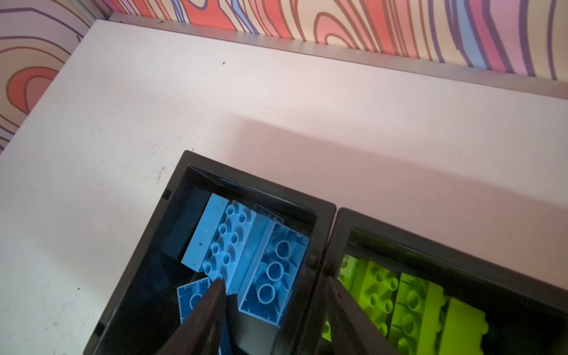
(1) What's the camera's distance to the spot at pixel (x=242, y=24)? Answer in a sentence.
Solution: Relative to the camera, the spot at pixel (x=242, y=24) sits at a depth of 0.309 meters.
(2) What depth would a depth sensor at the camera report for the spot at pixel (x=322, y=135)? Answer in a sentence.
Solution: The depth of the spot at pixel (x=322, y=135) is 0.223 meters.
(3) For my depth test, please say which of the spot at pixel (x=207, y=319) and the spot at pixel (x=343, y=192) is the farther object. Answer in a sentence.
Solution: Of the spot at pixel (x=207, y=319) and the spot at pixel (x=343, y=192), the camera is farther from the spot at pixel (x=343, y=192).
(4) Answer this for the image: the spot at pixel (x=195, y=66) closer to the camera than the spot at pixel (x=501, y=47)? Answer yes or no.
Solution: No
